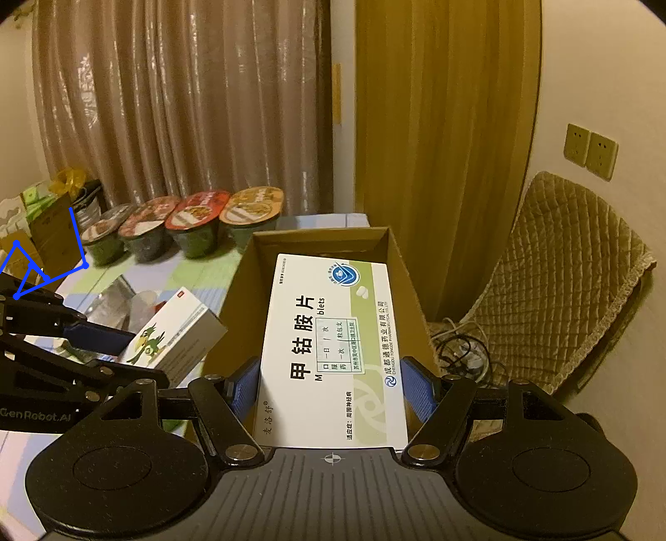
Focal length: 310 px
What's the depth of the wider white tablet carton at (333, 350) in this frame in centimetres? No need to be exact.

13

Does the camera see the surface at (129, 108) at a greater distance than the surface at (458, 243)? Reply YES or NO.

YES

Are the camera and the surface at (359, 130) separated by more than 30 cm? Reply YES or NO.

YES

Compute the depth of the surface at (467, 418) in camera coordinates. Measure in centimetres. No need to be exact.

7

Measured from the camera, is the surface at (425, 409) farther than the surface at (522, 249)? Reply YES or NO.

NO

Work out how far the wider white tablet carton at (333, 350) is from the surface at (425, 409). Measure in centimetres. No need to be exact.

5

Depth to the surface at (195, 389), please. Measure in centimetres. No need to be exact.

8

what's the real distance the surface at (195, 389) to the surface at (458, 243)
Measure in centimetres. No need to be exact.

87

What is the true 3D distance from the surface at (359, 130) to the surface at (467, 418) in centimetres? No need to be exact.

68

